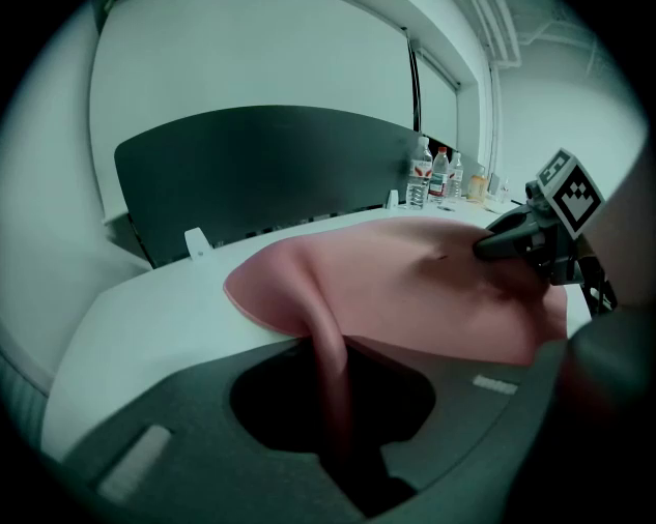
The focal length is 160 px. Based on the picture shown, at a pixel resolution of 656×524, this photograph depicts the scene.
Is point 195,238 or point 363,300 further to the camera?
point 195,238

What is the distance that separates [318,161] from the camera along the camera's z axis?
29.9 cm

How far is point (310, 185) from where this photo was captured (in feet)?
1.055

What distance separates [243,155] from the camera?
0.226 metres

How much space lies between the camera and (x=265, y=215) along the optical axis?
12.13 inches

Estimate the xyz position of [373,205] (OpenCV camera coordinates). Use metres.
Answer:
(0.137, -0.171, 0.446)

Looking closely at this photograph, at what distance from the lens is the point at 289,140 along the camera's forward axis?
25.0 centimetres

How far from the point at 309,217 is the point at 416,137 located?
444mm

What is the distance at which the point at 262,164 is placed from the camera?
25.1 cm

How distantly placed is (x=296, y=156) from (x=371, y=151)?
20.0 cm

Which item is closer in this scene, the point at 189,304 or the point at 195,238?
the point at 189,304

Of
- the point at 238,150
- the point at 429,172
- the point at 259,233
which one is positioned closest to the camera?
the point at 238,150

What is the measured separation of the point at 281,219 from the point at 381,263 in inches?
9.48

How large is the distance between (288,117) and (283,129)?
27mm

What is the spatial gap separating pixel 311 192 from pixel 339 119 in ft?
0.572

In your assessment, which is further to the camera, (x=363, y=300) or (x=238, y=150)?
(x=238, y=150)

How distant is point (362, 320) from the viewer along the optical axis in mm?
138

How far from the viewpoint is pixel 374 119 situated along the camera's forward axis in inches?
11.74

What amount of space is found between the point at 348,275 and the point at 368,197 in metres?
0.331

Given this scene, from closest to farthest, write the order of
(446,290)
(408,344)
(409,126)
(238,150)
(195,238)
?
(408,344) < (446,290) < (238,150) < (195,238) < (409,126)

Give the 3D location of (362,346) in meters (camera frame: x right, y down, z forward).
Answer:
(0.019, 0.046, 0.079)

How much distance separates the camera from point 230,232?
0.938 ft

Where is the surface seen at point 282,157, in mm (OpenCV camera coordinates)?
(-88, -201, 262)
